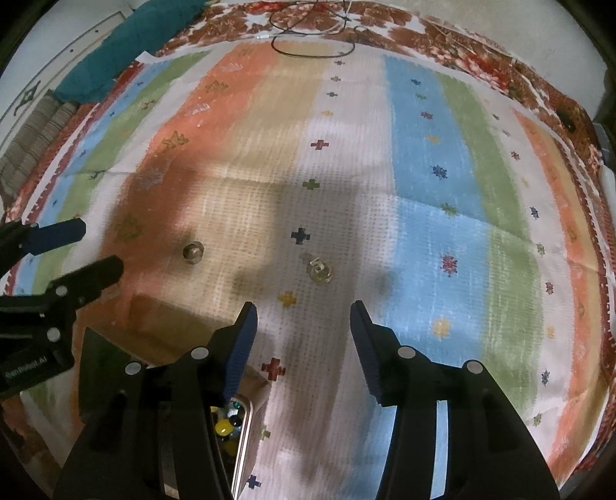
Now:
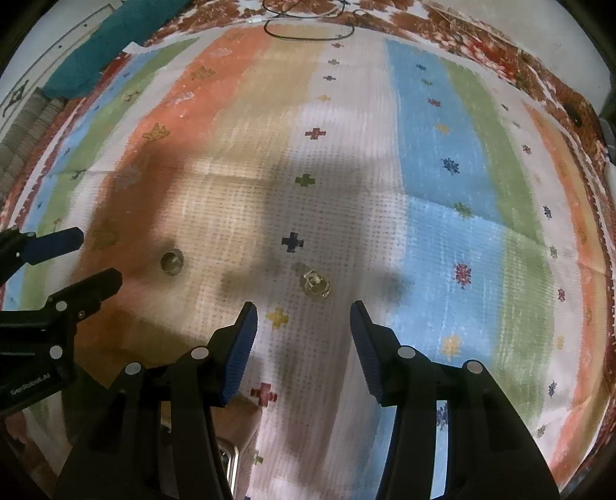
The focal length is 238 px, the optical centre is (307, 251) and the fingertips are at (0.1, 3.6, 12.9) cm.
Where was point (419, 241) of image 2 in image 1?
[409, 235]
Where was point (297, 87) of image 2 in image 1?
[303, 102]
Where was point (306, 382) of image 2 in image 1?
[311, 356]
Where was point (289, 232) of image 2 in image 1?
[298, 227]
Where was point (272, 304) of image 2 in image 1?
[283, 288]
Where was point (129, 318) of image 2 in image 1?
[149, 303]
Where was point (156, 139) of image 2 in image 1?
[176, 146]
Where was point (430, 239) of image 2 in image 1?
[418, 233]
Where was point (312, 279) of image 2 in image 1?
[317, 266]
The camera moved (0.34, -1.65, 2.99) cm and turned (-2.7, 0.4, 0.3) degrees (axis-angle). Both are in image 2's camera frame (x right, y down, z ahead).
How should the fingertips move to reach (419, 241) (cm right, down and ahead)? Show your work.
Match in image 1: (409, 235)
Lens distortion: small
Corrected for the turn = (409, 235) rotated by (2.7, -0.4, -0.3) degrees = (407, 223)
Shift in y = 223 - 241 = -18 px
Pixels from centre = 223 - 251 = -28 px
Depth = (focal length × move down - pixels from centre × move ahead) / shift = (238 × (-1.65) - (-28) × 2.99) / (-18) = (-392.7 - (-83.72)) / (-18) = -308.98 / (-18) = 17.2 cm
Right of the camera ≈ 8.9 cm
Down from the camera ≈ -0.8 cm
From the fingertips = (right, down, depth) - fingertips = (8.9, -0.8, 17.2) - (0.1, 3.6, 12.9) = (8.8, -4.4, 4.3) cm
Between the fingers? no
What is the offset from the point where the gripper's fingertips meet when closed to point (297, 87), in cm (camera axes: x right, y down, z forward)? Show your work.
Match in image 1: (303, 102)
Lens distortion: too large to triangulate
Depth ≈ 23.1 cm
Right of the camera ≈ -1.2 cm
Down from the camera ≈ -19.4 cm
From the fingertips = (right, down, depth) - fingertips = (-1.2, -19.4, 23.1) - (0.1, 3.6, 12.9) = (-1.3, -23.0, 10.2) cm
Between the fingers? no
